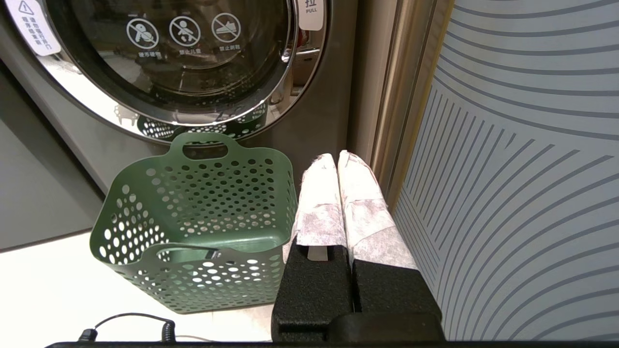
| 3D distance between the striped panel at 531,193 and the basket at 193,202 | 28.9 inches |
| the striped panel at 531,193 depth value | 9.3 inches |
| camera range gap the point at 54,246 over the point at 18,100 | 9.8 inches |
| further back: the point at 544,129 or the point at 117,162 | The point at 117,162 |
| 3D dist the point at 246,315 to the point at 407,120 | 23.9 inches |
